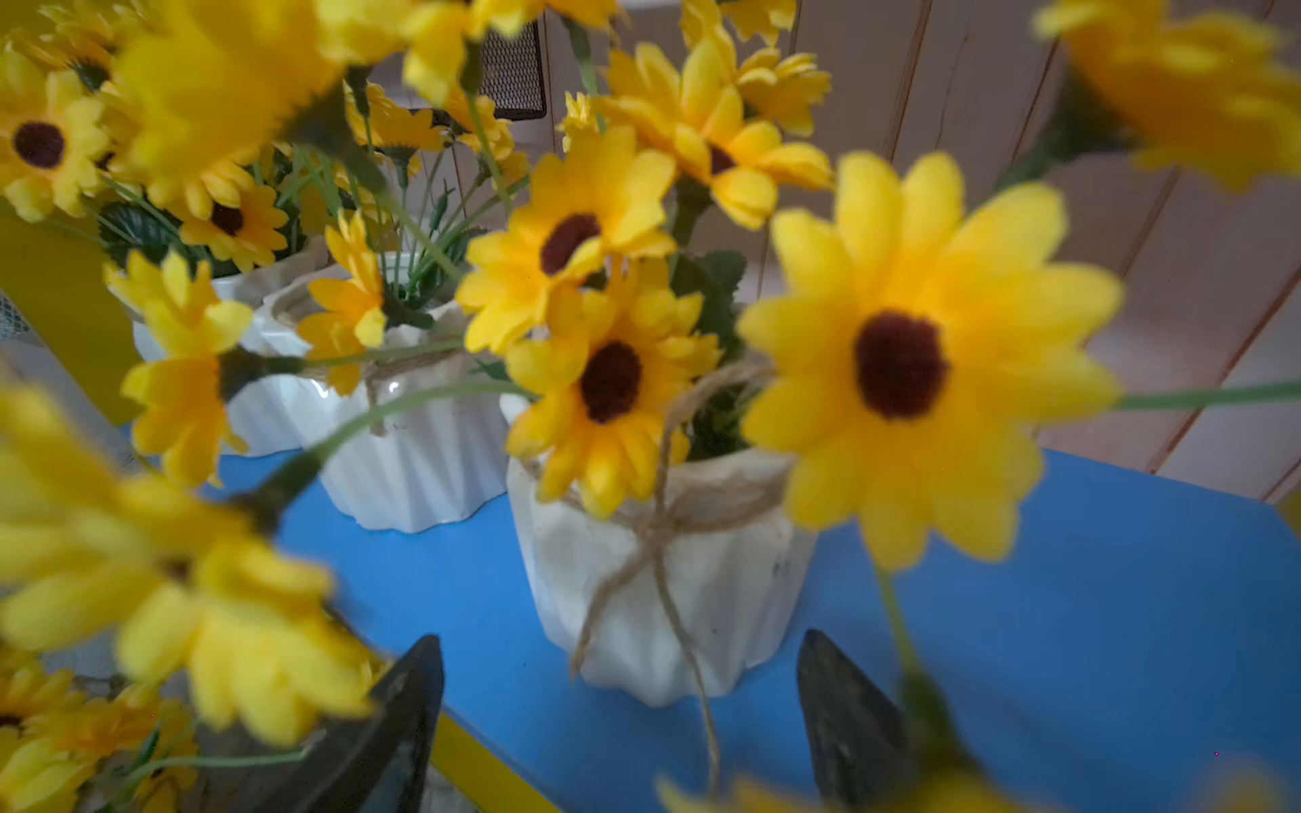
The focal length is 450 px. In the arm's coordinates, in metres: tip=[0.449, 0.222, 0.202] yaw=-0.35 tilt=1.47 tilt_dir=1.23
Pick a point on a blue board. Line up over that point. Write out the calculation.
Blue board: at (1113, 653)
Going straight down, the gripper lands at: (636, 764)
Gap right in the picture ≈ 0.140 m
Gap up in the picture ≈ 0.025 m
Picture right, in the arm's axes = (cos(yaw), sin(yaw)) = (cos(-0.35), sin(-0.35)) = (0.939, -0.343)
Picture up, in the arm's axes = (-sin(yaw), cos(yaw)) = (0.343, 0.939)
Move = gap right × picture right + gap up × picture up = 0.140 × (0.939, -0.343) + 0.025 × (0.343, 0.939) = (0.140, -0.025) m
Goal = tip + move = (0.449, 0.222) + (0.140, -0.025) = (0.589, 0.197) m
Length of the move = √(0.140² + (-0.025)²) = 0.142 m
Lined up to begin with (within 0.02 m)? 0.142 ≥ 0.02, so no
